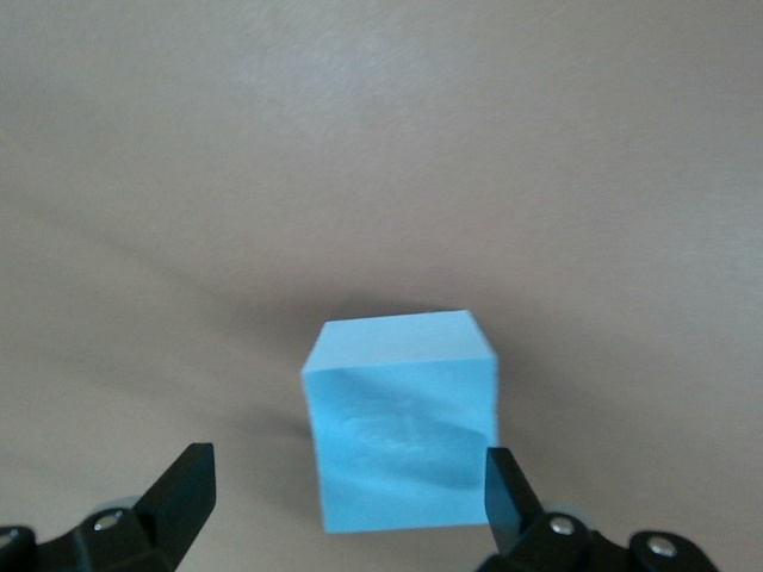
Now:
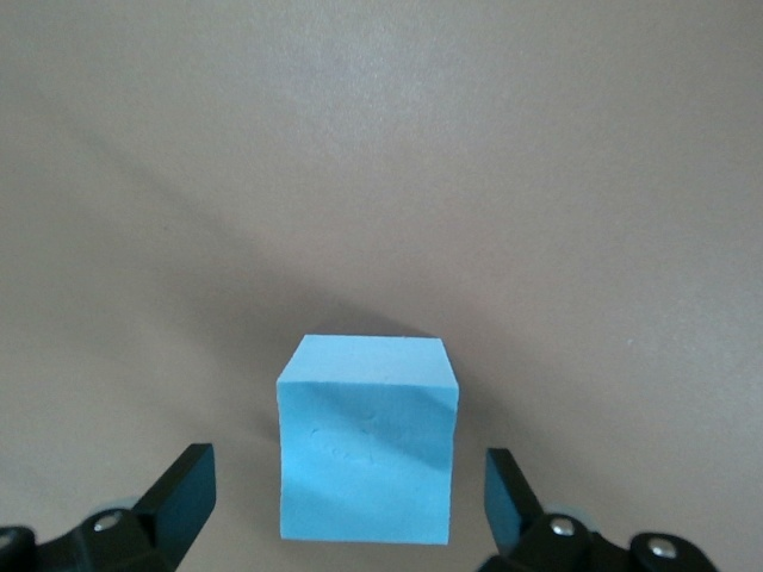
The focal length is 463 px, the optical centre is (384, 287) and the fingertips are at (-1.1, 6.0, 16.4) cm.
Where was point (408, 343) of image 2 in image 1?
[434, 318]
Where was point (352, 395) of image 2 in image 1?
[383, 377]
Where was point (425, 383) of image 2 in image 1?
[457, 357]
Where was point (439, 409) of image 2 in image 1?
[476, 382]
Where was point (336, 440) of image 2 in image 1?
[371, 425]
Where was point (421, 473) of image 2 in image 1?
[463, 451]
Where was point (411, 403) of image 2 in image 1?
[446, 379]
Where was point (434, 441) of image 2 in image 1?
[474, 415]
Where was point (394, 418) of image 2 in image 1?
[429, 397]
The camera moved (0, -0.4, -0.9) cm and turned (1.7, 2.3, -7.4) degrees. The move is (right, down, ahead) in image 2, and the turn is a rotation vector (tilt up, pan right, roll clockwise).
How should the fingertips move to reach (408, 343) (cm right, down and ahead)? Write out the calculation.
Match in image 1: (434, 318)
Lens distortion: small
Corrected for the turn = (434, 318) rotated by (-1.7, -2.3, 7.4) degrees = (410, 337)
Shift in y = 337 - 343 = -6 px, too small to triangulate
Depth ≈ 20.1 cm
Right of the camera = (x - centre x) * depth / focal length = (408 - 384) * 20.1 / 463 = 1.0 cm
Down from the camera = (y - centre y) * depth / focal length = (343 - 287) * 20.1 / 463 = 2.4 cm
From the fingertips = (right, down, depth) - fingertips = (1.0, 2.4, 20.1) - (-1.1, 6.0, 16.4) = (2.1, -3.6, 3.7) cm
Between the fingers? no
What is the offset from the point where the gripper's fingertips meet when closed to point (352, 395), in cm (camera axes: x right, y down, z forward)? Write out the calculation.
Match in image 1: (383, 377)
Lens distortion: small
Corrected for the turn = (383, 377) rotated by (-1.7, -2.3, 7.4) degrees = (352, 389)
Shift in y = 389 - 395 = -6 px, too small to triangulate
Depth ≈ 15.4 cm
Right of the camera = (x - centre x) * depth / focal length = (352 - 384) * 15.4 / 463 = -1.1 cm
Down from the camera = (y - centre y) * depth / focal length = (395 - 287) * 15.4 / 463 = 3.6 cm
From the fingertips = (right, down, depth) - fingertips = (-1.1, 3.6, 15.4) - (-1.1, 6.0, 16.4) = (0.0, -2.4, -1.0) cm
Between the fingers? no
